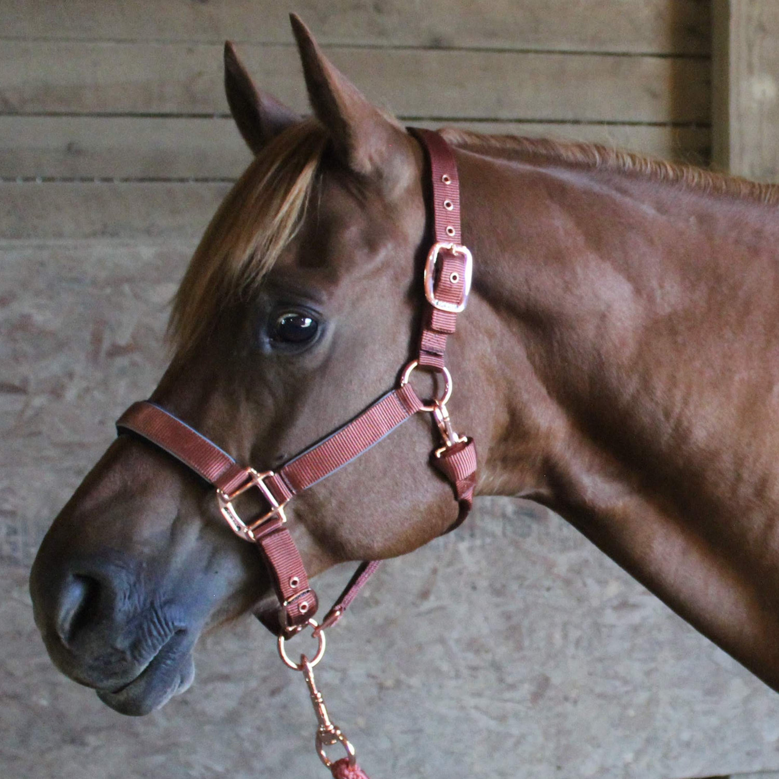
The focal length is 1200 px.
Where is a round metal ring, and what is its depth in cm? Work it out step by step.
Pixel: (445, 387)
Edges: (405, 367), (448, 398)
Apparent size = sqrt((448 - 405)^2 + (398 - 367)^2) = 53 px
True size: about 4.8 cm
Distance = focal length * true size / apparent size = 1200 * 4.8 / 53 = 108.7 cm
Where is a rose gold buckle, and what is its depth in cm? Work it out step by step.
Pixel: (241, 490)
Edges: (230, 527), (274, 474)
Apparent size = sqrt((274 - 230)^2 + (527 - 474)^2) = 69 px
True size: about 5.9 cm
Distance = focal length * true size / apparent size = 1200 * 5.9 / 69 = 102.6 cm
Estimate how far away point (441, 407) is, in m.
1.069
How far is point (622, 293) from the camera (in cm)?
109.8
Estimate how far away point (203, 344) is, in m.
1.060
